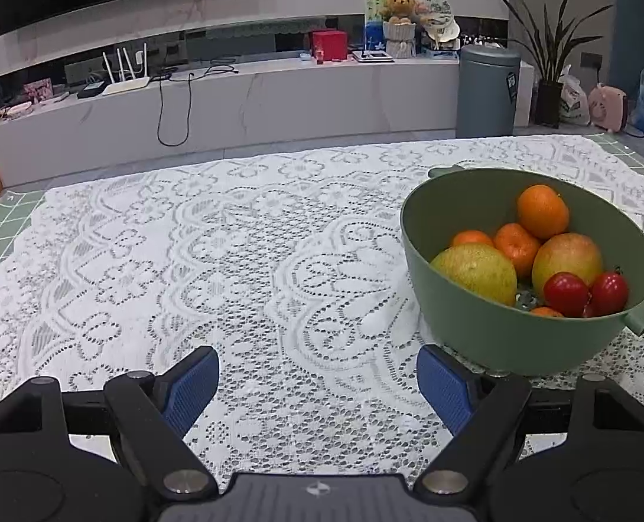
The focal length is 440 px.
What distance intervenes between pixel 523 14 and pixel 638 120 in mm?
943

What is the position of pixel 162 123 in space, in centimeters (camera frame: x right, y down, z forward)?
(-64.7, -55.7, 165.1)

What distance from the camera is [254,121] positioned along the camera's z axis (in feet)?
5.631

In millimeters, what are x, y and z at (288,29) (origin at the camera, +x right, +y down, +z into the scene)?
(-149, -1040, 1789)

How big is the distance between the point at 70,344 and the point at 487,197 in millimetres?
383

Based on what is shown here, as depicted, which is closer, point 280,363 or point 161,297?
point 280,363

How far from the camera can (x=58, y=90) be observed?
5.642ft

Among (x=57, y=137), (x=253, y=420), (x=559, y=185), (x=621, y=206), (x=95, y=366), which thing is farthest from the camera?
(x=57, y=137)

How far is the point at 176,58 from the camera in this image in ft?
5.752

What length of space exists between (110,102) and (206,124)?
41.6 cm

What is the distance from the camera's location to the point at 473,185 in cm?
36.7

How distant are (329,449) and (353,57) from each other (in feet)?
6.004

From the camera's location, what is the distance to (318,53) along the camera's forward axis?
1730mm

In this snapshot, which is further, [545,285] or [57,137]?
[57,137]

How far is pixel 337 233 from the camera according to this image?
44.6 centimetres

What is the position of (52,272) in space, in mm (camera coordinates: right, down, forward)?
(-285, 14, 406)

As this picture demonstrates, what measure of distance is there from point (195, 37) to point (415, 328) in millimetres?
1861

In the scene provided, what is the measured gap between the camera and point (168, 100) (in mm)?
1604

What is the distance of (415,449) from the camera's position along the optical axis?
9.65 inches

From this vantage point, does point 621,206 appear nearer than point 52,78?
Yes

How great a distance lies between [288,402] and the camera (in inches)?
11.06

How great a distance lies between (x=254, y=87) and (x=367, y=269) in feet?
4.789

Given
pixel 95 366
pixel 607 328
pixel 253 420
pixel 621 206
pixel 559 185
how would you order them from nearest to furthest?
pixel 607 328 → pixel 253 420 → pixel 95 366 → pixel 559 185 → pixel 621 206
